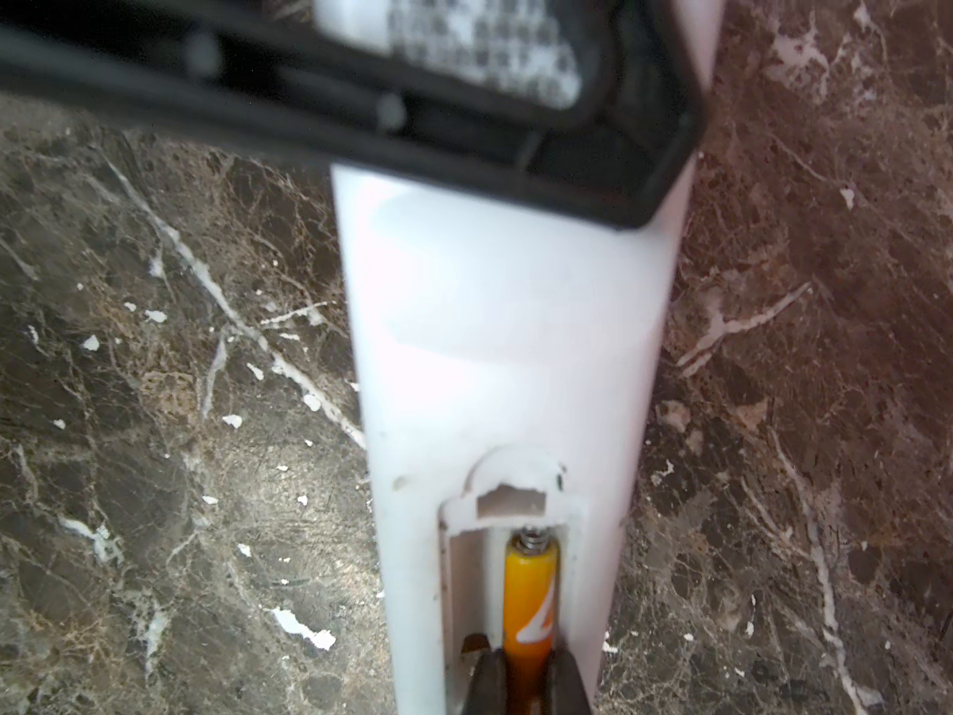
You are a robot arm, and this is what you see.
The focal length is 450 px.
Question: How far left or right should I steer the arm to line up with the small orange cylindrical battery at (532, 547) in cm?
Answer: 0.3 cm to the right

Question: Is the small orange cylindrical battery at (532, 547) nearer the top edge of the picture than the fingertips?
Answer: yes

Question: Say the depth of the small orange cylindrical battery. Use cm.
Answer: 7.9 cm

